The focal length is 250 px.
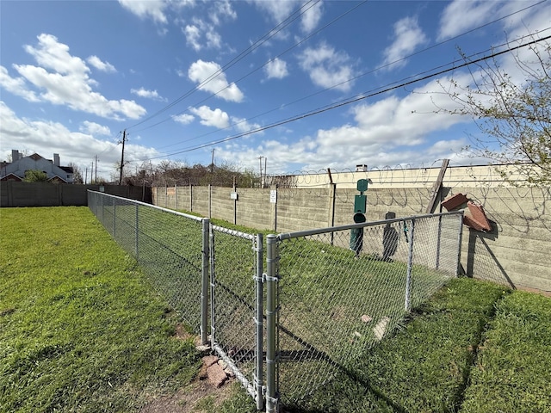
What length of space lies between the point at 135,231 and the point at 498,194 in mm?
6541

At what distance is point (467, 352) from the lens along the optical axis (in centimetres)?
240

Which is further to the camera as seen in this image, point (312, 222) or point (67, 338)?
point (312, 222)

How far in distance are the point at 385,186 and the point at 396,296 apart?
16.6 meters

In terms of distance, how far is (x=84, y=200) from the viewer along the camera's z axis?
19.6m

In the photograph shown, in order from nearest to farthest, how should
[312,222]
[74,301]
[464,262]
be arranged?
[74,301], [464,262], [312,222]

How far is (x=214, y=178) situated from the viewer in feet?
55.9

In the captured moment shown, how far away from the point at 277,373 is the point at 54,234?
8836 mm

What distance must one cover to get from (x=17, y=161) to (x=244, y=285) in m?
54.9

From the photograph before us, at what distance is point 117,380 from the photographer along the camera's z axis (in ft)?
6.67

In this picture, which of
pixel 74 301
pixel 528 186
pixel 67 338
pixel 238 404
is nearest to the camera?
pixel 238 404

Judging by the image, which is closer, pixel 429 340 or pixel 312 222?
pixel 429 340

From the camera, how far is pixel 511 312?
3.20 meters

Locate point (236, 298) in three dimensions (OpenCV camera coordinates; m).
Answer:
(-0.53, 1.24, 3.39)

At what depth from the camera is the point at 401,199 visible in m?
5.45

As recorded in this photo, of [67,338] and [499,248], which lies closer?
[67,338]

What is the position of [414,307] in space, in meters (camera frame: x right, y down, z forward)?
(1.83, 1.33, 3.32)

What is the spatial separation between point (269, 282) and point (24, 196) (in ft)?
75.7

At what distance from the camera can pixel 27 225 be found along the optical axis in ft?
29.8

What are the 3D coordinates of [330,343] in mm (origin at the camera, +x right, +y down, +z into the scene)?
(552, 1387, 2549)

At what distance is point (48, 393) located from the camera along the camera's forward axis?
1894mm

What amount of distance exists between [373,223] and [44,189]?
76.5 ft

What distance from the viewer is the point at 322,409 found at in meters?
1.79
